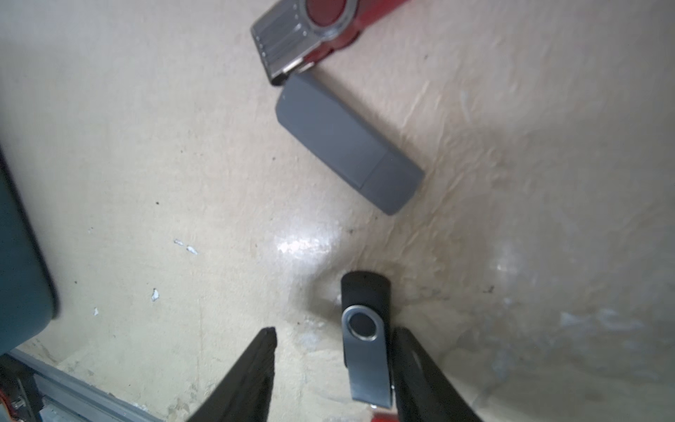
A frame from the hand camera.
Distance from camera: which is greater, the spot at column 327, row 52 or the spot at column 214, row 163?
the spot at column 214, row 163
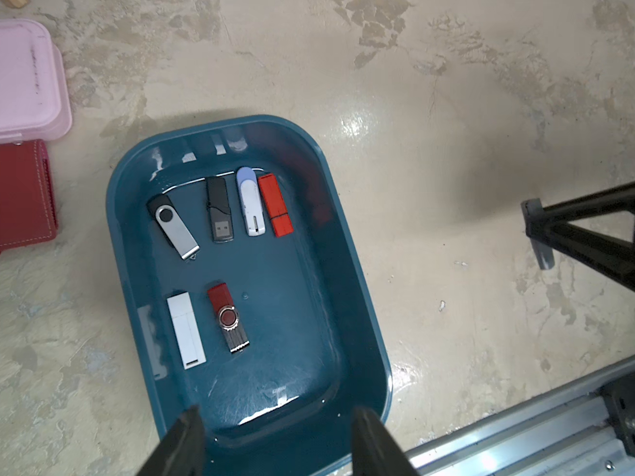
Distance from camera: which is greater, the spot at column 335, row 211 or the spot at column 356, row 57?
the spot at column 356, row 57
